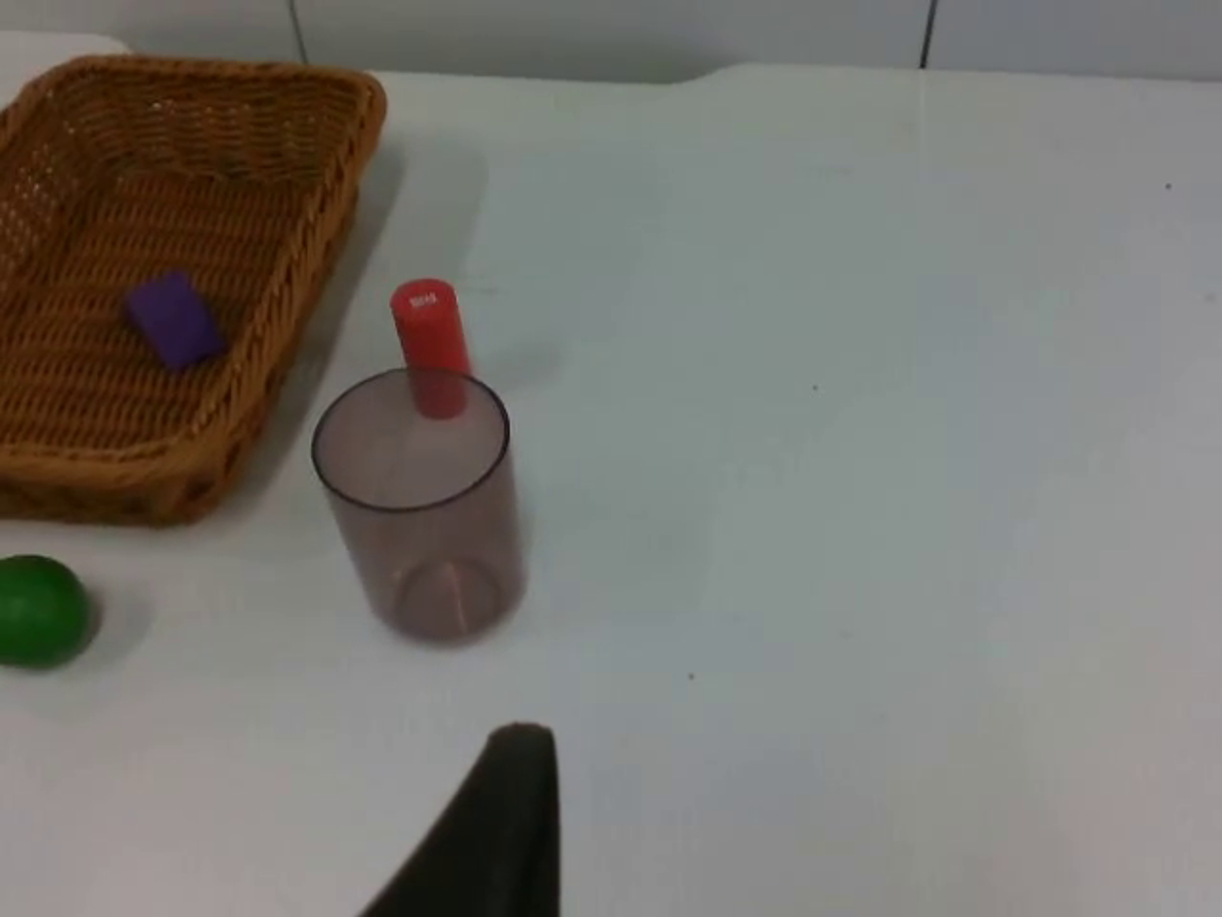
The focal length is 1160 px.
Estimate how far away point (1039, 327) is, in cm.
57.6
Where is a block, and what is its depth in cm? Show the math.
Pixel: (167, 310)
Edges: (153, 281), (194, 363)
Apparent span = sqrt((194 - 153)**2 + (363 - 281)**2) = 92 px
Actual span ~ 4.2 cm
Distance from the camera = focal length * actual span / apparent span = 1160 * 4.2 / 92 = 53.0 cm
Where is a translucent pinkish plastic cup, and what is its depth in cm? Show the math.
Pixel: (417, 476)
Edges: (403, 368), (430, 638)
Apparent span = sqrt((430 - 403)**2 + (638 - 368)**2) = 271 px
Actual span ~ 10.6 cm
Distance from the camera = focal length * actual span / apparent span = 1160 * 10.6 / 271 = 45.4 cm
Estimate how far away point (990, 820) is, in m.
0.410
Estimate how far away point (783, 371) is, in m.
0.562
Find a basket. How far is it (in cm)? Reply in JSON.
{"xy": [149, 167], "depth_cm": 67.4}
